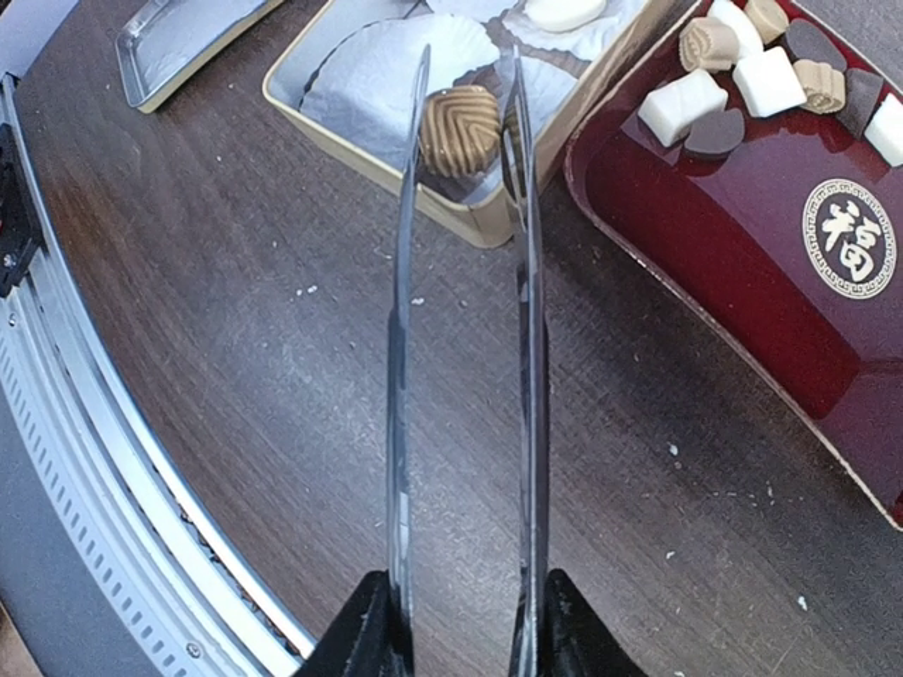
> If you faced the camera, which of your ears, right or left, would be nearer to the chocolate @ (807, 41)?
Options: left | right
left
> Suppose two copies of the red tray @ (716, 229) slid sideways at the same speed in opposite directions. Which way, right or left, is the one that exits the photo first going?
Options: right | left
right
